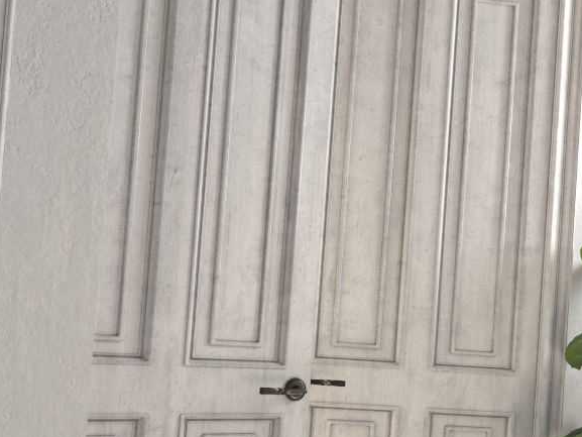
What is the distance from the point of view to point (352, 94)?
3.66 meters

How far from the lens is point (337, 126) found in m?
3.65

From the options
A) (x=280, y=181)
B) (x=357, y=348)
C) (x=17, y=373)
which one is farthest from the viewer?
(x=357, y=348)

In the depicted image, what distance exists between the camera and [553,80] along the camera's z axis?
374 centimetres

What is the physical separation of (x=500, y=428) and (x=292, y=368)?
3.50 ft

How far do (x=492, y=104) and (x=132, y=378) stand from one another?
1.90 m

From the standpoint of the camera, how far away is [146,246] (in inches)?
113

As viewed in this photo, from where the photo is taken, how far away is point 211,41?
118 inches

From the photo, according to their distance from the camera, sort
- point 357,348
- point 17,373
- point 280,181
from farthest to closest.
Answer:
point 357,348 → point 280,181 → point 17,373

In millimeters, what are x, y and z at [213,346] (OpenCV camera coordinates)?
(-257, 425, 2961)

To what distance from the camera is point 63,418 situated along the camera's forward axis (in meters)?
2.67

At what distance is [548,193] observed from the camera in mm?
3687

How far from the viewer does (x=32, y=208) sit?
8.75 feet

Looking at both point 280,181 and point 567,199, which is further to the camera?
point 567,199

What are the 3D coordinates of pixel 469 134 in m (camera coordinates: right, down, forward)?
(0.74, -0.35, 3.71)

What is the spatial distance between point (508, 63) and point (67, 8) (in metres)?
1.87

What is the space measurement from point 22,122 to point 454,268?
5.95ft

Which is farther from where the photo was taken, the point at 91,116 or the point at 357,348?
the point at 357,348

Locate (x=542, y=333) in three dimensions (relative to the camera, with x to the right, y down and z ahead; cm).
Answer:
(104, 47, 362)

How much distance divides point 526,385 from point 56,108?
7.01 ft

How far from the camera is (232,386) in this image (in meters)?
2.96

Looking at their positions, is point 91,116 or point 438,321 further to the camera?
point 438,321

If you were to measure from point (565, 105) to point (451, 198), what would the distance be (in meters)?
0.63
